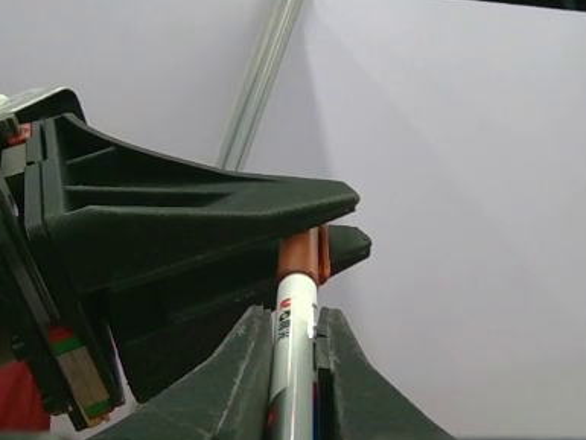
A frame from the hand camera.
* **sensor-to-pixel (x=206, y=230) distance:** 17 centimeters.
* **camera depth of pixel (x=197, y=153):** 95 centimeters.
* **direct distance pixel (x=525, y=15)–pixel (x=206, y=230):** 79 centimeters.
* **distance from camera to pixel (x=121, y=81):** 82 centimeters.
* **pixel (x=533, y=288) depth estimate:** 76 centimeters.
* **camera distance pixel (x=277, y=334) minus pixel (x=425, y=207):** -72 centimeters.
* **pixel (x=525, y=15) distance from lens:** 83 centimeters.
